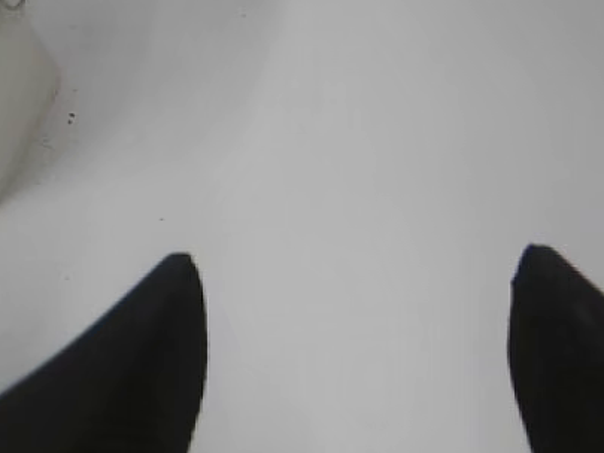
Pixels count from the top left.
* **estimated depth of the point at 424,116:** 42.4 cm
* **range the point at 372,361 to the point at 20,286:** 17.9 cm
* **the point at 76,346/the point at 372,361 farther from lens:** the point at 372,361
